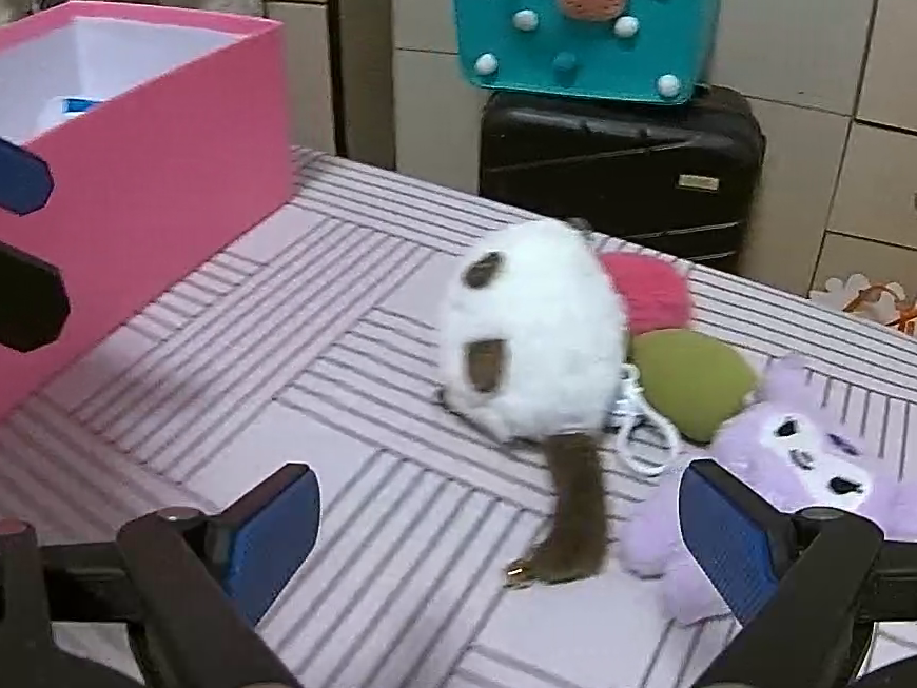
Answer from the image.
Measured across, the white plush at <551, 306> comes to 7.0 centimeters.
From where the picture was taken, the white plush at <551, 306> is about 27.6 centimeters away.
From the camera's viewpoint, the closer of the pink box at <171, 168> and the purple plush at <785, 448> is the purple plush.
